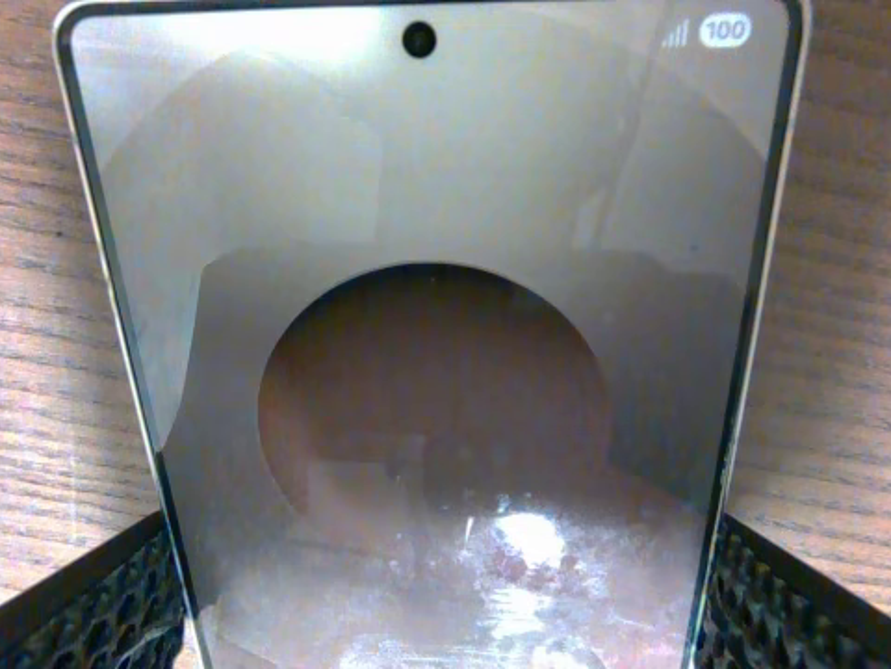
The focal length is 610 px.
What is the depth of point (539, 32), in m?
0.064
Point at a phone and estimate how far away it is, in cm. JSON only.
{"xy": [435, 196], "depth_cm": 7.0}
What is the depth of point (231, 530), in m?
0.088
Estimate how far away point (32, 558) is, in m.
0.098
